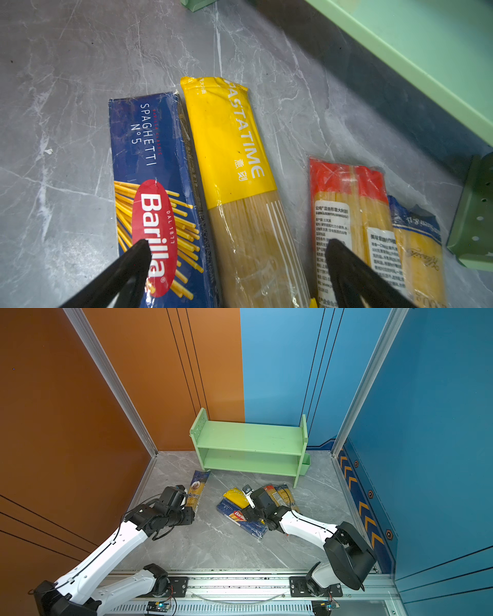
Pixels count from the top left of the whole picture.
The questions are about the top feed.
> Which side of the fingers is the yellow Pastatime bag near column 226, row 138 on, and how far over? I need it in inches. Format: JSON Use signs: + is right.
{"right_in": -0.5}
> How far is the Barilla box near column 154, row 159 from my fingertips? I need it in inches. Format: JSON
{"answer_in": 4.5}
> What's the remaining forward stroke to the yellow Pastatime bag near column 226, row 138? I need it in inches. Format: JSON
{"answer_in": 4.4}
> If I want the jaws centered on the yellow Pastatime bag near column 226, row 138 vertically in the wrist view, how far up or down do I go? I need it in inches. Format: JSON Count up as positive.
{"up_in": 0.4}
